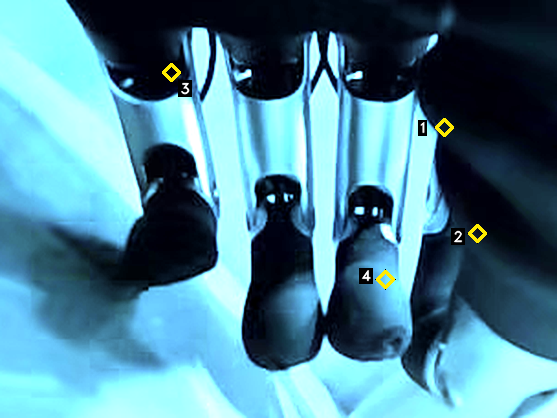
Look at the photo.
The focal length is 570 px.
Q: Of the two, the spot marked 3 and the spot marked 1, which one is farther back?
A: That would be the spot marked 3.
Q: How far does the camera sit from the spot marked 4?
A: Its depth is about 5.1 inches.
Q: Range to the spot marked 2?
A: 3.0 inches.
